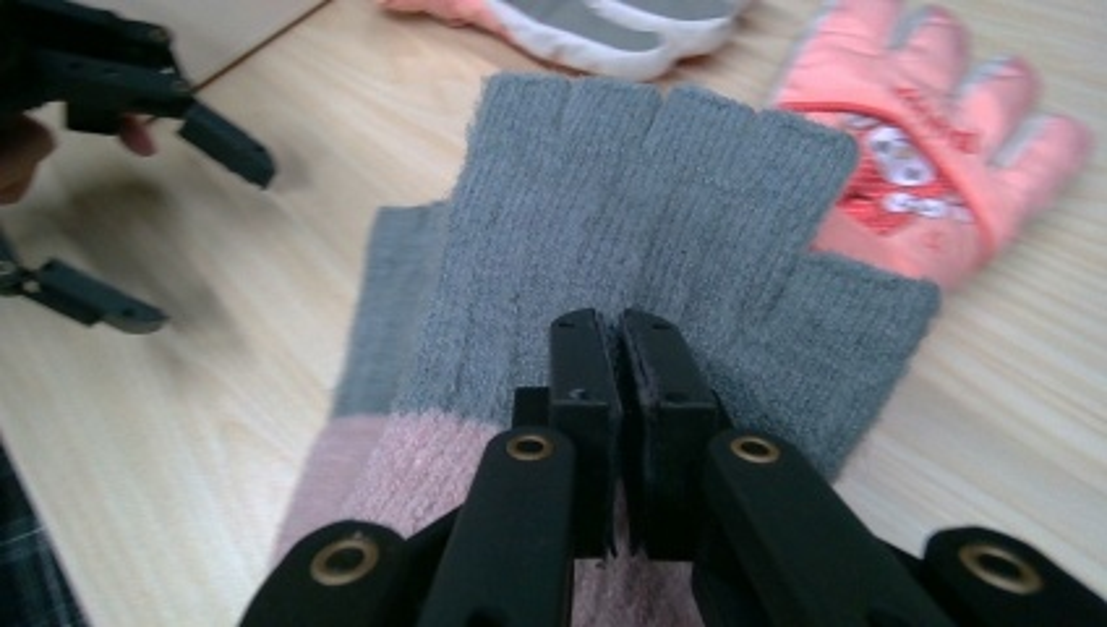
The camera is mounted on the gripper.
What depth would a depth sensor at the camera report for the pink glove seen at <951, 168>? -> Around 187mm.
